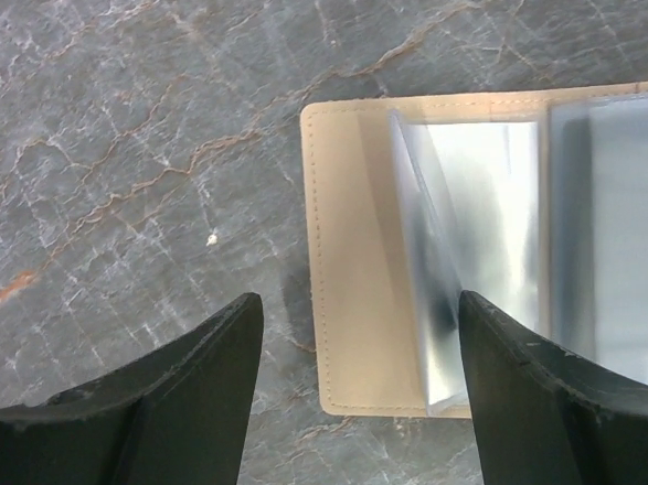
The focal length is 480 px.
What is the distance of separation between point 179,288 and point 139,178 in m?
0.04

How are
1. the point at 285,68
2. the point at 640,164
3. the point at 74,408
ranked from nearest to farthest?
the point at 74,408
the point at 640,164
the point at 285,68

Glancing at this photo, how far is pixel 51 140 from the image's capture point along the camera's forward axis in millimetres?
191

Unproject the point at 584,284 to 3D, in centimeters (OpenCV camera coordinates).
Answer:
(8.1, 1.3, 14.1)

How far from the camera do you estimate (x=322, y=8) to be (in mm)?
157

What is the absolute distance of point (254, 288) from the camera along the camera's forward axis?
0.17 meters

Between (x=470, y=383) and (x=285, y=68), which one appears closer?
(x=470, y=383)

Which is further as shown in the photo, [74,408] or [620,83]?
[620,83]

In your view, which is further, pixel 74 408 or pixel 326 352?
pixel 326 352

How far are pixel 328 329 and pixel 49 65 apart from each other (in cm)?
14.4

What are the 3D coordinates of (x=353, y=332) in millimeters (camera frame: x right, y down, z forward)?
(11, 31, 166)

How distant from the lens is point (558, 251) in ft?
0.48

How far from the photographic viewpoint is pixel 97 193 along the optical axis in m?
0.19

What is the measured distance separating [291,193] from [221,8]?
6.8 centimetres

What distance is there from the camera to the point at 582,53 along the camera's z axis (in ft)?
0.45

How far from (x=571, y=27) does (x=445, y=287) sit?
0.09m

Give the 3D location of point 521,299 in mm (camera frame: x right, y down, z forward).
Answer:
(64, 18, 149)

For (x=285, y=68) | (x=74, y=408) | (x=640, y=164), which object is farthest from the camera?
(x=285, y=68)

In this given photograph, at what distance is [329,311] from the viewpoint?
0.17m

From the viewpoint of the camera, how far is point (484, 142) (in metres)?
0.15

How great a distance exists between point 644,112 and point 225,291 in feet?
0.48

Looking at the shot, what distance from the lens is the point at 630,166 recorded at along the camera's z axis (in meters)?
0.13

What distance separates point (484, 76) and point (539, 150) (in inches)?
1.14
